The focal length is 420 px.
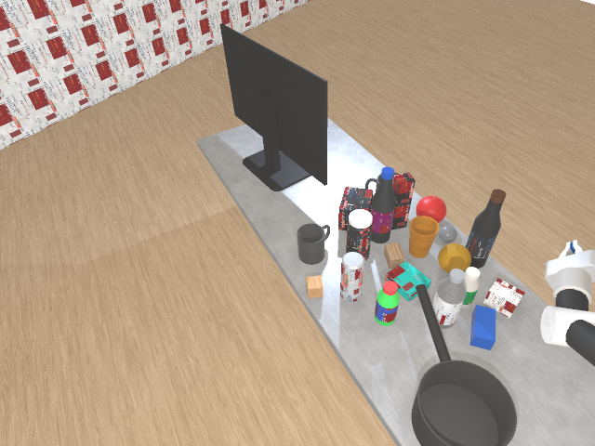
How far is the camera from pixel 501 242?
2.159 m

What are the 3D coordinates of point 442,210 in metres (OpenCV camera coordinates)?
(0.402, -0.035, 1.163)

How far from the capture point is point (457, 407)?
842mm

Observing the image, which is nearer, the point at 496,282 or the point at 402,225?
the point at 496,282

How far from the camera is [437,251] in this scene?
3.740 ft

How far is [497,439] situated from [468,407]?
0.071 metres

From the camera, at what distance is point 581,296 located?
70.7 cm

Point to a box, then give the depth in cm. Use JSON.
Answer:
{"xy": [402, 199], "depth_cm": 112.4}

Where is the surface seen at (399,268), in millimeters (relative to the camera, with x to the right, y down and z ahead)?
(258, 117, 1068)

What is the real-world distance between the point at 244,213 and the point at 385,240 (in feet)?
1.436

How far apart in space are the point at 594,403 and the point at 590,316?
30.6 cm

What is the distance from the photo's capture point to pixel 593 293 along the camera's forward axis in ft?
6.300

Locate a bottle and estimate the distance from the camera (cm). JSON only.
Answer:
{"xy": [485, 229], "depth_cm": 99.8}

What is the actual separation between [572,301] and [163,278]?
179.4 cm

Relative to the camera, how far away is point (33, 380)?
1.736 metres

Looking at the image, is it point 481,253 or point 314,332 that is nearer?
point 481,253

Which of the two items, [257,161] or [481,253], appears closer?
[481,253]

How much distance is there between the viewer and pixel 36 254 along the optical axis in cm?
224.4

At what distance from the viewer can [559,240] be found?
7.073 ft

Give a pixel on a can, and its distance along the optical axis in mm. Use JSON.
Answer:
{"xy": [351, 276], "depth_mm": 960}
